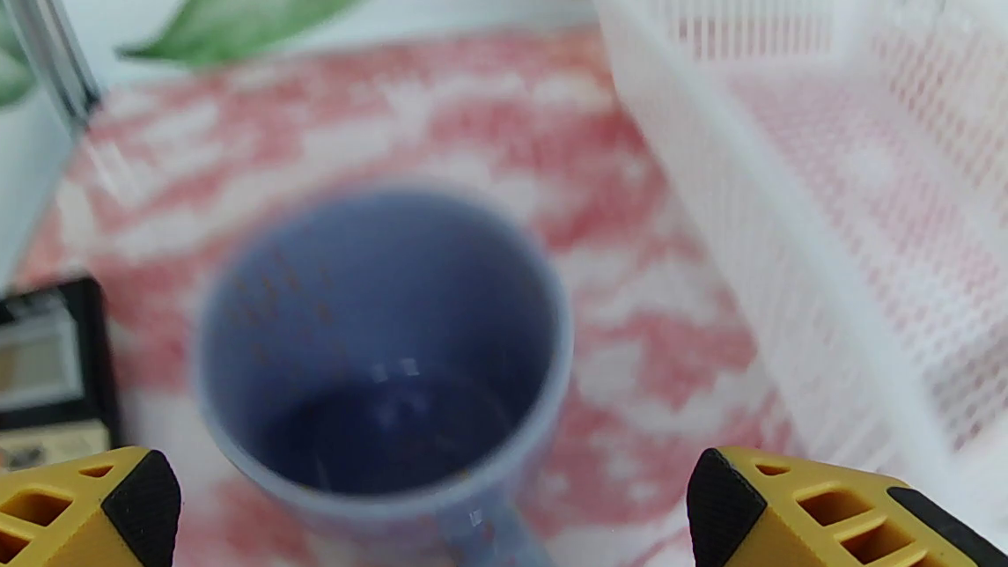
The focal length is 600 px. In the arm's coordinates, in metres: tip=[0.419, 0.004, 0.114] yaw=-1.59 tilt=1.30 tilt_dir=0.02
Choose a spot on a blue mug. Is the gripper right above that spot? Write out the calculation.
Blue mug: pixel (374, 352)
Where the gripper would land: (410, 499)
Offset right in the image ~ -0.019 m
Offset up in the image ~ 0.077 m
Image right, in the arm's axes = (cos(yaw), sin(yaw)) = (cos(-1.59), sin(-1.59)) = (-0.019, -1.000)
Image up, in the arm's axes = (-sin(yaw), cos(yaw)) = (1.000, -0.019)
Move = offset right * image right + offset up * image up = -0.019 * (-0.019, -1.000) + 0.077 * (1.000, -0.019) = (0.077, 0.018) m
Target = tip + move = (0.419, 0.004) + (0.077, 0.018) = (0.496, 0.022) m
Length of the move = sqrt(0.077**2 + 0.018**2) = 0.079 m
Lined up (within 0.02 m)? 0.079 >= 0.02, so no
